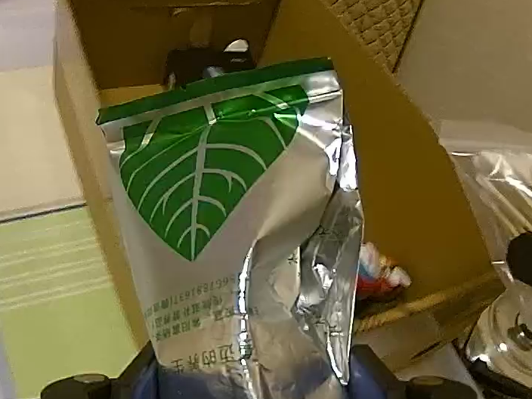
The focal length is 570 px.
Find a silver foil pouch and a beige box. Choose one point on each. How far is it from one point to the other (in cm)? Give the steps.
Silver foil pouch: at (236, 201), depth ~ 14.4 cm
Beige box: at (119, 17), depth ~ 44.0 cm
Difference in the image plane ~ 19.9 cm
Depth difference = 44.0 - 14.4 = 29.6 cm
Straight-line distance = sqrt(difference in the image plane**2 + depth difference**2) = sqrt(19.9**2 + 29.6**2) = 35.7 cm
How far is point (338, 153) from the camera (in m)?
0.16
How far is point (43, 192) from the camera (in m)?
0.41
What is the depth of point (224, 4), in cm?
47.6
